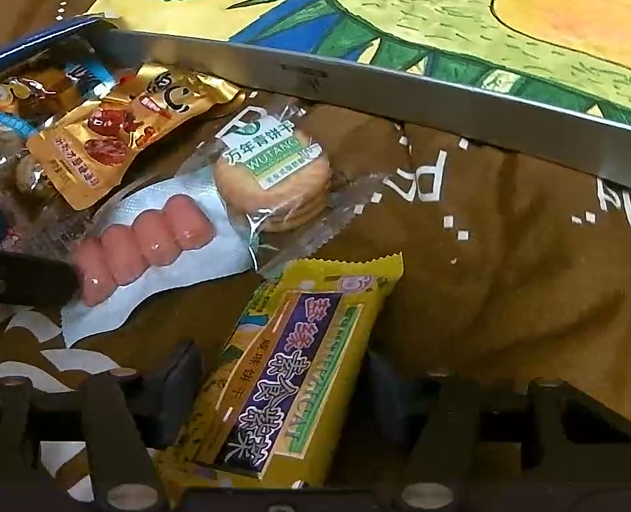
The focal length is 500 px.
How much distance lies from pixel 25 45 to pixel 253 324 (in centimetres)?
22.3

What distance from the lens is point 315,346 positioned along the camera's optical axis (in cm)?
13.4

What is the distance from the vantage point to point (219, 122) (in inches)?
9.52

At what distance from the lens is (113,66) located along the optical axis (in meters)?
0.28

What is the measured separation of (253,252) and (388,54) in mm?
126

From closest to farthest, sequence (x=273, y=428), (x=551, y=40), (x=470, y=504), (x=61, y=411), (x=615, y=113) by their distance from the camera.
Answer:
1. (x=470, y=504)
2. (x=61, y=411)
3. (x=273, y=428)
4. (x=615, y=113)
5. (x=551, y=40)

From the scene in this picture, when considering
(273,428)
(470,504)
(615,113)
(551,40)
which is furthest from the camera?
(551,40)

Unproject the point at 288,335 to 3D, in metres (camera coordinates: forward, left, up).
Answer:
(0.141, 0.007, -0.022)

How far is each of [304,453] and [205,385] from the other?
0.125 ft

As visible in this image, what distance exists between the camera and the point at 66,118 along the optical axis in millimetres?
236

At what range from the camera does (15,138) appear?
0.784 ft

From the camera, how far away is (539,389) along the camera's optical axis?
0.09 metres

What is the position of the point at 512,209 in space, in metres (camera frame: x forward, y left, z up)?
(0.190, -0.079, 0.018)

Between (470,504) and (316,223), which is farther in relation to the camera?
(316,223)

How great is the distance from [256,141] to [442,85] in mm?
80

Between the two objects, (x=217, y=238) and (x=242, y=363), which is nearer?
(x=242, y=363)

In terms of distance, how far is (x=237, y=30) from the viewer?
279 millimetres

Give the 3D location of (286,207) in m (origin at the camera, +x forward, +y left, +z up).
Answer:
(0.199, 0.011, 0.019)

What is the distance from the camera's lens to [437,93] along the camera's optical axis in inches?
7.57

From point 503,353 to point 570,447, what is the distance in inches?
3.59

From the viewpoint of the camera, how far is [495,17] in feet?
0.80

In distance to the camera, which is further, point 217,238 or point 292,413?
point 217,238

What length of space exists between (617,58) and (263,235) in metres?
0.20
